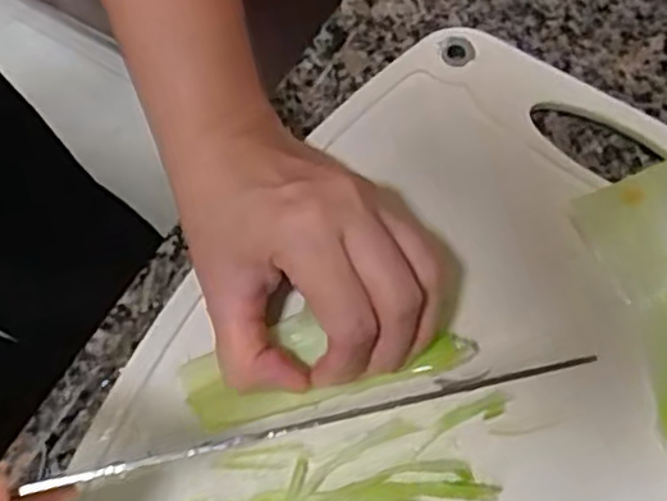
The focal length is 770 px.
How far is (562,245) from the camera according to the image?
350 mm

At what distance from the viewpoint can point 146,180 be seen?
1443mm

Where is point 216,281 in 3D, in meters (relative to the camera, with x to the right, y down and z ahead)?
(-0.047, 0.012, 0.312)

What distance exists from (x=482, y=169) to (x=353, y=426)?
0.14 m

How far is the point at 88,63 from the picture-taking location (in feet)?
4.73

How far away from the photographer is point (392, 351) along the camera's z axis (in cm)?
29.9

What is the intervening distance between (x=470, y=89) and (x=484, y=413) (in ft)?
0.53

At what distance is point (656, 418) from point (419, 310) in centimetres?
11.0

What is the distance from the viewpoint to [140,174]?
144.6 cm

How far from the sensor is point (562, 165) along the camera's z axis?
0.36m

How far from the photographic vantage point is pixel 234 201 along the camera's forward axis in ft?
1.00

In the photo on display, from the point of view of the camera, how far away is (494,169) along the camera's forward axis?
0.37m

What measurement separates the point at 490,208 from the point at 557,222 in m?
0.03

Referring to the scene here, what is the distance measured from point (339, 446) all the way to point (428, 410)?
0.128ft

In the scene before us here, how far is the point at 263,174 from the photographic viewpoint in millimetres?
306

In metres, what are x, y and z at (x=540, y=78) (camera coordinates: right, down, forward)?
(0.105, -0.087, 0.383)

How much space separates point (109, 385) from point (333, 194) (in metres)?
0.13

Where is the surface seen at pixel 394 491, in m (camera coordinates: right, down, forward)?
(0.025, 0.094, 0.310)
